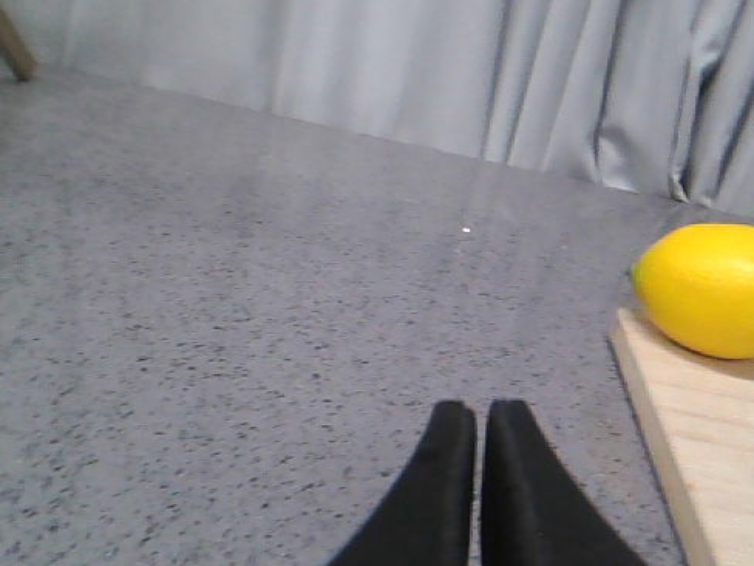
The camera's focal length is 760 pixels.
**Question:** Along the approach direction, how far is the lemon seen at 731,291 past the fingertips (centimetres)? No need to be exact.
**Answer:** 22cm.

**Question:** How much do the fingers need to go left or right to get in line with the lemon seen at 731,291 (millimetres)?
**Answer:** Right: 116mm.

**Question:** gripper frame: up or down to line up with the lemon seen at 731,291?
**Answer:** Down.

